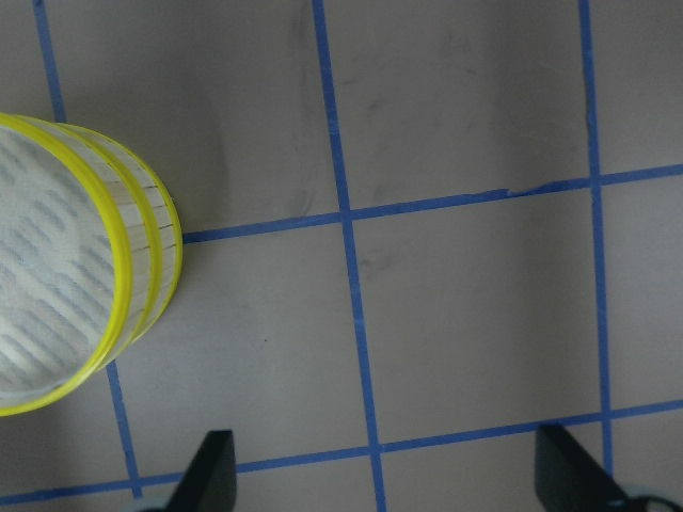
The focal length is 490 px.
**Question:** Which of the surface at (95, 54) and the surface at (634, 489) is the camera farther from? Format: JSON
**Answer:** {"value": "surface at (634, 489)"}

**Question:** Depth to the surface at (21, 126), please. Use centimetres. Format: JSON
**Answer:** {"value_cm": 32.4}

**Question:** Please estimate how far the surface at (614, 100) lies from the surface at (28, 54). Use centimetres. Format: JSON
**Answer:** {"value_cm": 51.8}

